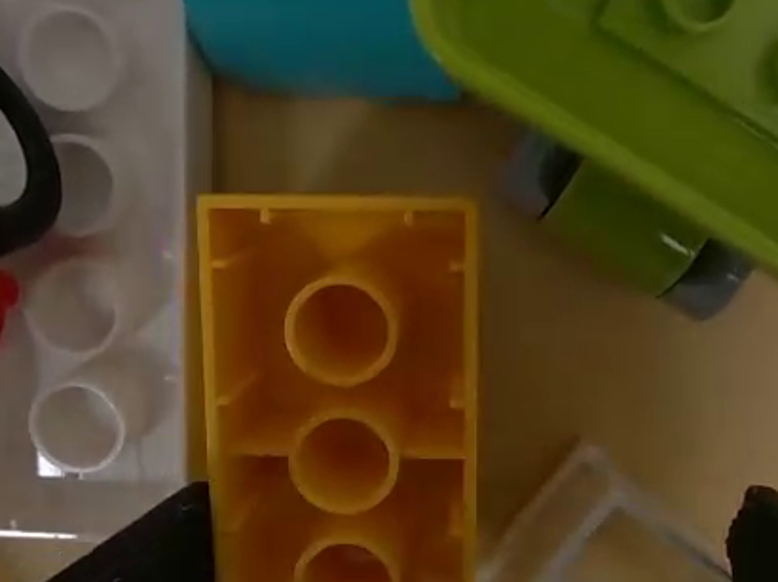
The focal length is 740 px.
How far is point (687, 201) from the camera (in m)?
0.061
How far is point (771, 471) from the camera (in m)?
0.110
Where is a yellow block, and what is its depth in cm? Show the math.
Pixel: (336, 300)
Edge pixels: (207, 451), (475, 451)
Size in pixels = 475 − 207 = 268 px
True size ≈ 2.8 cm
Distance from the camera = focal length × true size / size in pixels = 740 × 2.8 / 268 = 7.7 cm
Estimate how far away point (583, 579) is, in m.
0.115
